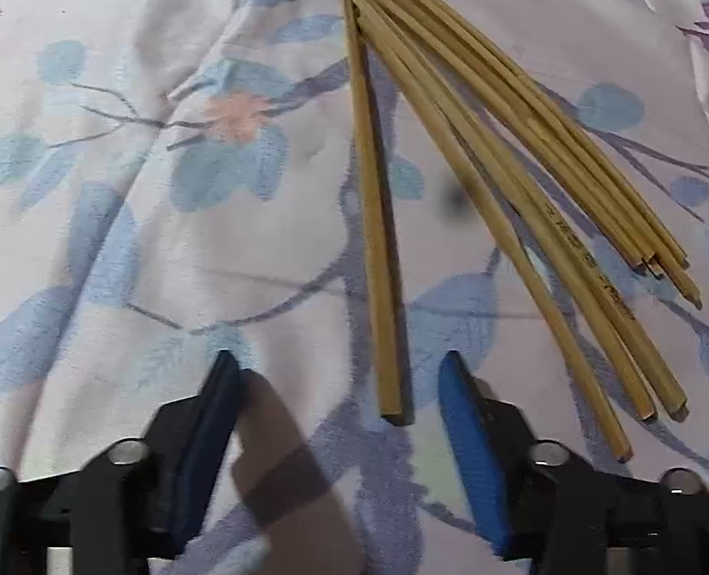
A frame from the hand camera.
The z-distance from the camera to the point at <439, 549> is 111 millimetres.
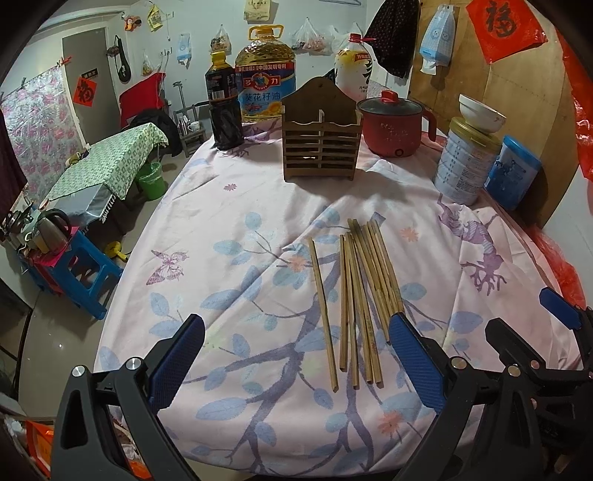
The z-distance from the camera to the point at <295, 420> is 185 millimetres.
